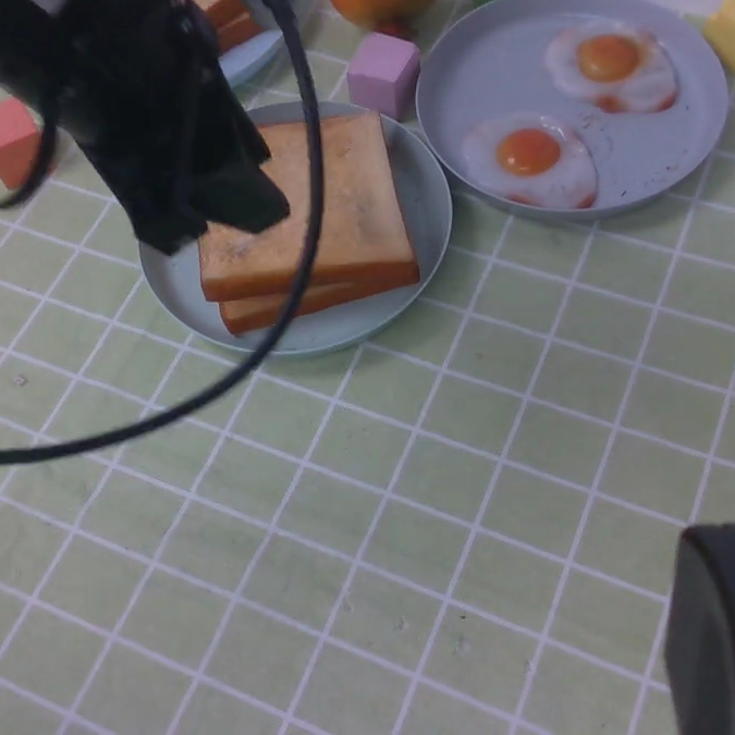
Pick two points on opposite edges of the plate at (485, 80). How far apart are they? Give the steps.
True size ≈ 18.7 cm
Opposite edges: (417, 103), (729, 103)
Size in pixels = 729 − 417 = 312 px
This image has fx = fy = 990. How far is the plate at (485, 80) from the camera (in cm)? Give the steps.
Distance from the camera = focal length × true size / size in pixels = 990 × 18.7 / 312 = 59.3 cm
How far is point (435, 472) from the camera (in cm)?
51.5
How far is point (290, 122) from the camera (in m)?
0.623
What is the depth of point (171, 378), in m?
0.565
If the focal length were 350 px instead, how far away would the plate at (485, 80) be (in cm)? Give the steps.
Distance from the camera = focal length × true size / size in pixels = 350 × 18.7 / 312 = 21.0 cm
